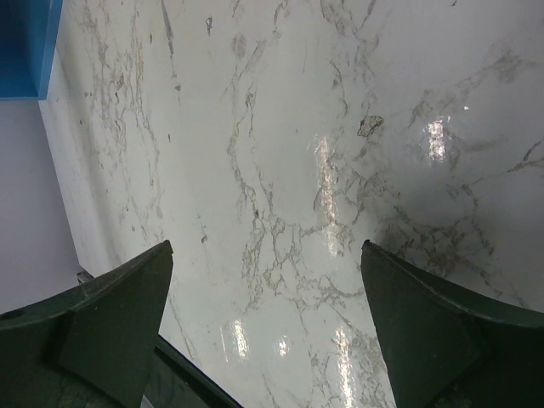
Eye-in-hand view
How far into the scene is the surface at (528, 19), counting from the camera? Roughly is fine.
around 9cm
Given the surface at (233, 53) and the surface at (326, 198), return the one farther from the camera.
the surface at (233, 53)
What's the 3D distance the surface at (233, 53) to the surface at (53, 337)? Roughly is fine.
around 17cm
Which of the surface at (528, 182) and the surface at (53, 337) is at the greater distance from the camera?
the surface at (528, 182)
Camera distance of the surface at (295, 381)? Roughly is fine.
around 22cm
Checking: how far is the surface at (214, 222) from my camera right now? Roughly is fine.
around 25cm
